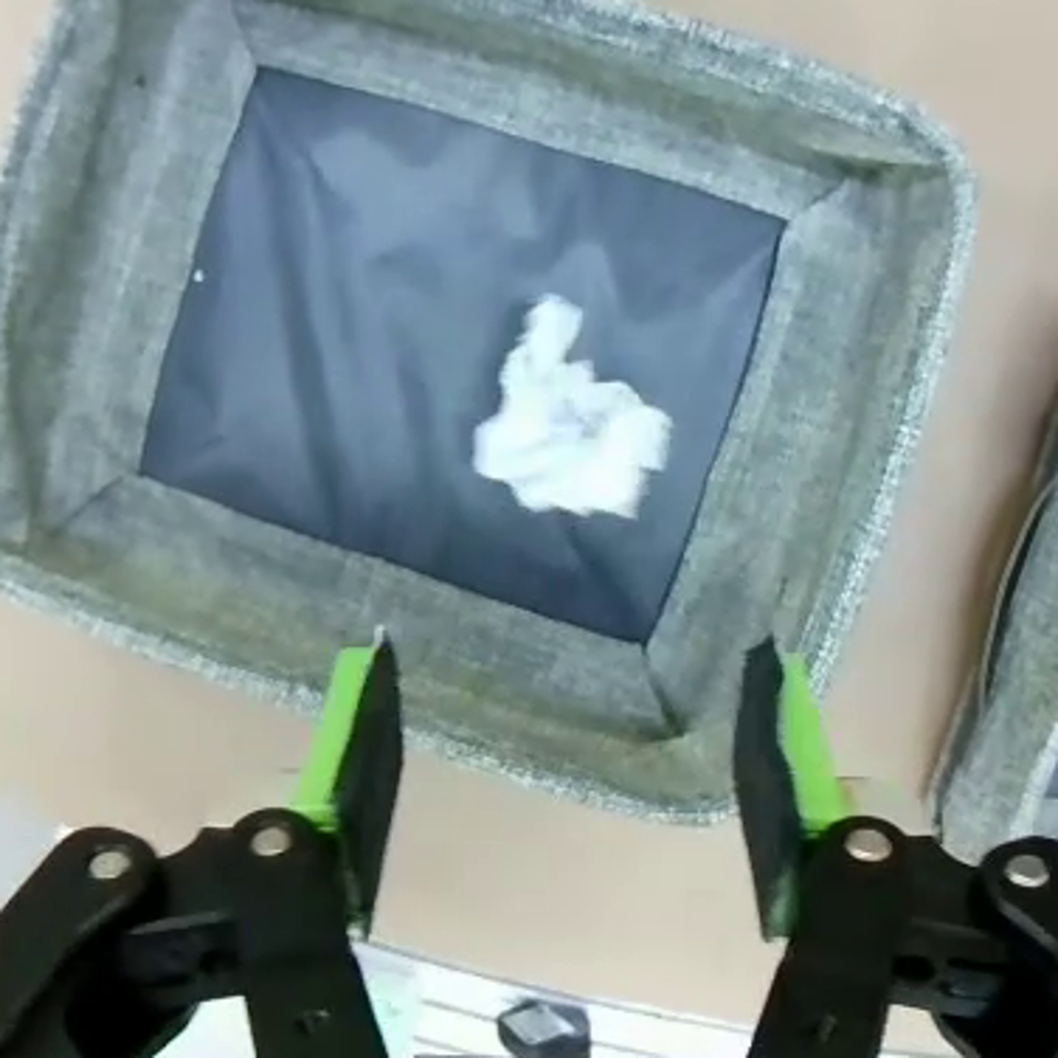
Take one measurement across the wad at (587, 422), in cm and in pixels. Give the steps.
Real span ≈ 6.4 cm
Edges: (500, 382), (666, 459)
Span in pixels = √((666 − 500)² + (459 − 382)²) = 183 px
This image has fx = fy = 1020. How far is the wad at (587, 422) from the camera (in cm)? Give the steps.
Depth = focal length × real span ÷ span in pixels = 1020 × 6.4 ÷ 183 = 35.7 cm
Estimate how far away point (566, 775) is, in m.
0.29
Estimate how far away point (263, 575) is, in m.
0.36
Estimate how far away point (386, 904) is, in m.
0.38
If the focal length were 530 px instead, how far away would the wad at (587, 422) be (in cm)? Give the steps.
Depth = focal length × real span ÷ span in pixels = 530 × 6.4 ÷ 183 = 18.5 cm
